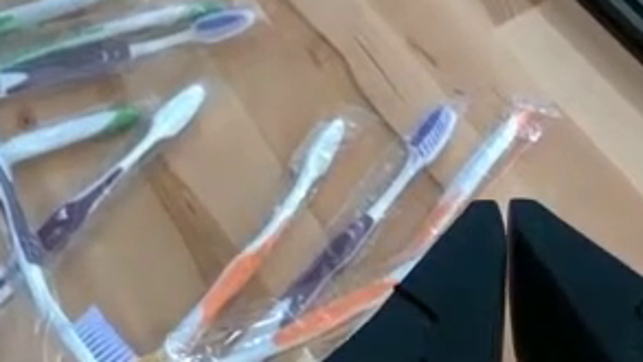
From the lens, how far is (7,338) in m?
0.327

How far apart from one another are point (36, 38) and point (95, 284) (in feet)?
0.475

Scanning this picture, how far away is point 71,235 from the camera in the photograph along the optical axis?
0.345m

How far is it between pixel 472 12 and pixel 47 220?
23.1cm

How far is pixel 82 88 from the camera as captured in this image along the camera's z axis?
38.3 cm

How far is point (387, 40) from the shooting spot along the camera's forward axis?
37.5 centimetres

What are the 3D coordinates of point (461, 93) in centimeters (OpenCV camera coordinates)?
(7.1, -4.4, 35.3)

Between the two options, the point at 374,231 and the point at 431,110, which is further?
the point at 431,110

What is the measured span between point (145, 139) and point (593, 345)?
1.030 feet

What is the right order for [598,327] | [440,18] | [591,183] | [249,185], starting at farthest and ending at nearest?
[440,18] > [249,185] > [591,183] > [598,327]

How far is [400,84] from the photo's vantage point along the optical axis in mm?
361

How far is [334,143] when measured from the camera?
344 mm

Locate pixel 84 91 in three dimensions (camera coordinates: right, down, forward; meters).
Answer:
(-0.117, -0.046, 0.382)

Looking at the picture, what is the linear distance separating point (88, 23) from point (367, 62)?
15.0 cm

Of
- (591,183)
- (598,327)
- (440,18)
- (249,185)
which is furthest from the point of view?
(440,18)

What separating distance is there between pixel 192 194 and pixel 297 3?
12.1 centimetres

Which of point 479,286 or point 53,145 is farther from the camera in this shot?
point 53,145

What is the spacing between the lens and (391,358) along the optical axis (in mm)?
63

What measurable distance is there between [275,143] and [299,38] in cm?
6.5

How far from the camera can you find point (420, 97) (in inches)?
13.98

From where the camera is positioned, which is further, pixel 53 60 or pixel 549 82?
pixel 53 60

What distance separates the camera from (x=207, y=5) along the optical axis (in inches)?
15.66

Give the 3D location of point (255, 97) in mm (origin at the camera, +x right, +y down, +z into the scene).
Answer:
(-32, -42, 368)
